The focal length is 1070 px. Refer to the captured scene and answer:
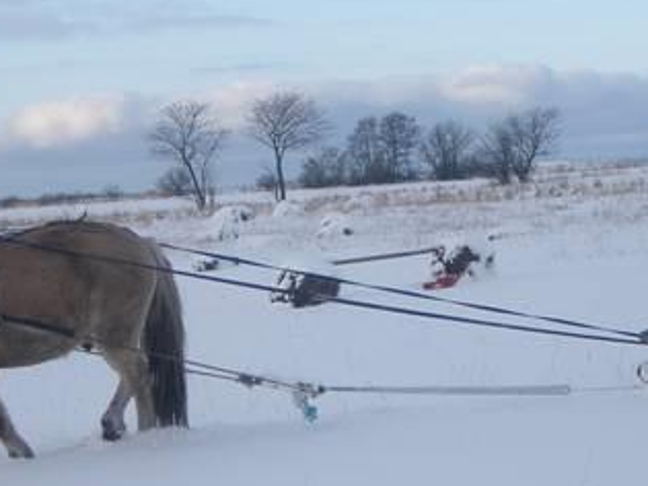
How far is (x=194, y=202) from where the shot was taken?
7065 centimetres

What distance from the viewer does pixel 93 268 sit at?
7.53 m

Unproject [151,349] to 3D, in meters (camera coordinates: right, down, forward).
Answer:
(-1.29, 0.79, 7.94)

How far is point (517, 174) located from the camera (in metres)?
80.1

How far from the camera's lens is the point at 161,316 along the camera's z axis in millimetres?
7933

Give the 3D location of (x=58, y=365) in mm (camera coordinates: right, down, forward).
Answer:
(-3541, 1634, 14173)

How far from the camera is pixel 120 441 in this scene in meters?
7.37

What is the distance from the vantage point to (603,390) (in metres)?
7.65

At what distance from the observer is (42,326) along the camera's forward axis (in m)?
7.25

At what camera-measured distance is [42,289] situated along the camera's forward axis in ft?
24.1

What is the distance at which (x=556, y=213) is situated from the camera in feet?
109

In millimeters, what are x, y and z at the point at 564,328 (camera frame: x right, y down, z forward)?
(3225, 1144, 14228)
